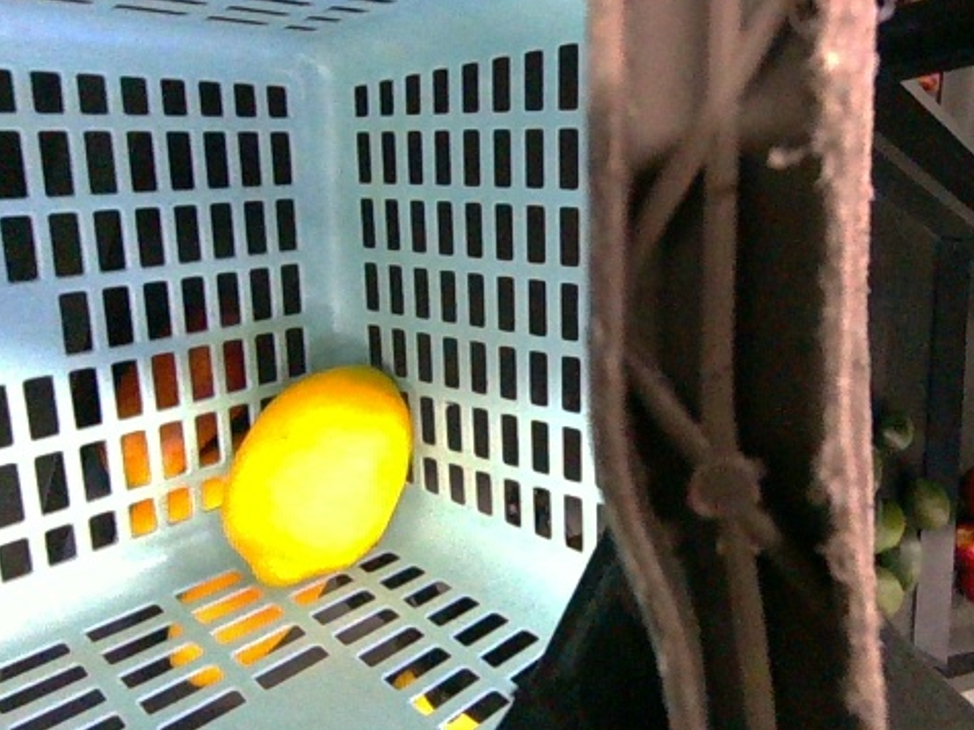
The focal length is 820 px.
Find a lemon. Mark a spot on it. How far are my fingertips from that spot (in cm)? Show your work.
Where the fingertips would meet: pixel (693, 459), depth ≈ 10.2 cm
Lemon: pixel (320, 474), depth ≈ 29.4 cm
Forward = object depth - fingertip depth = 29.4 - 10.2 = 19.2 cm
Right of the fingertips ≈ -11.5 cm
Down from the fingertips ≈ 4.1 cm
Distance = sqrt(forward^2 + right^2 + down^2) = sqrt(19.2^2 + (-11.5)^2 + 4.1^2) = 22.8 cm
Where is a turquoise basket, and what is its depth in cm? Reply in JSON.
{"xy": [140, 52], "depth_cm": 27.8}
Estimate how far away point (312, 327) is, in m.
0.336
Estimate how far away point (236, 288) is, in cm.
31.2
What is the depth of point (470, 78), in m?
0.281
